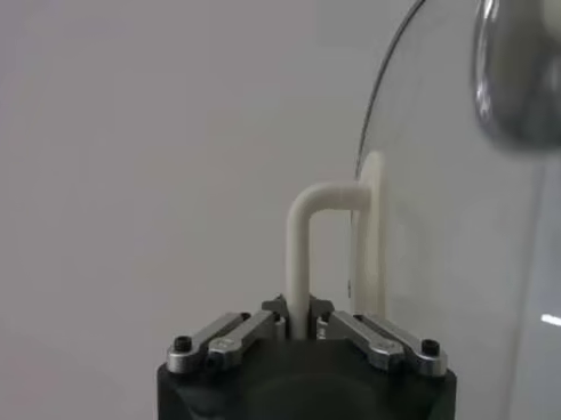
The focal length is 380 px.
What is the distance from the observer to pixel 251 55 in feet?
1.838

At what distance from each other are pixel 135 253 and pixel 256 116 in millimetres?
273

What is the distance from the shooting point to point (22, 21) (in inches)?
22.25

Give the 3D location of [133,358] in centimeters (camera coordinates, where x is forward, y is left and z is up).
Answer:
(56.0, 22.1, -22.3)

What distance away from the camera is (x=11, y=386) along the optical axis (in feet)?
1.856

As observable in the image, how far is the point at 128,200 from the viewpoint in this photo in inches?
22.19

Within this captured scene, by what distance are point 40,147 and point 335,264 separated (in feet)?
1.565

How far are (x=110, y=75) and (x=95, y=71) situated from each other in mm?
22

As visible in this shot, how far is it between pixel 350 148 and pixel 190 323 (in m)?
0.352

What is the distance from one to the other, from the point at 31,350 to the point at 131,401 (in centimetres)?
17.2

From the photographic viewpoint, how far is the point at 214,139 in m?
0.561

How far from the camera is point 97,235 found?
1.852ft

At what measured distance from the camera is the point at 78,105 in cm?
56.1

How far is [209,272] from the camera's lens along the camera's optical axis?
55.9cm

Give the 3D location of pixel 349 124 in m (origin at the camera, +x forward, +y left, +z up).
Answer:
(0.556, -0.101, 0.126)

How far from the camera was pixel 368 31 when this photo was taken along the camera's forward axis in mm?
553

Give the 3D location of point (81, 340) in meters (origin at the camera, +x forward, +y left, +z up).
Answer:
(0.563, 0.300, -0.197)

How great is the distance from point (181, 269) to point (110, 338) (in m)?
0.150
